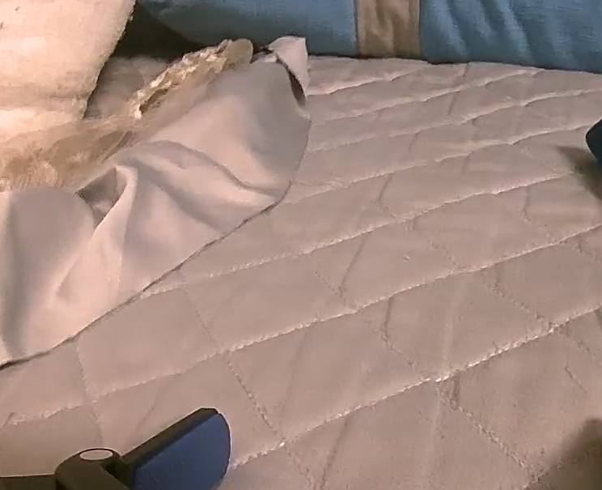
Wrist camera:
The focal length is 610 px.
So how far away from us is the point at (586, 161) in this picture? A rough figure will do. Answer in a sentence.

It's 28 cm away.

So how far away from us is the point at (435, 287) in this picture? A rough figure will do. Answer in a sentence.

It's 20 cm away.

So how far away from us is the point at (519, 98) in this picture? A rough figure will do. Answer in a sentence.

It's 36 cm away.

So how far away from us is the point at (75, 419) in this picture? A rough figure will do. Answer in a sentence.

It's 17 cm away.

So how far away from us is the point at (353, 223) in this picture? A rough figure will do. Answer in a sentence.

It's 25 cm away.

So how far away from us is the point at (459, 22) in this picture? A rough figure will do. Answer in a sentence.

It's 38 cm away.

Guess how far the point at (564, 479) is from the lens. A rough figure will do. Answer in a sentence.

That's 13 cm.

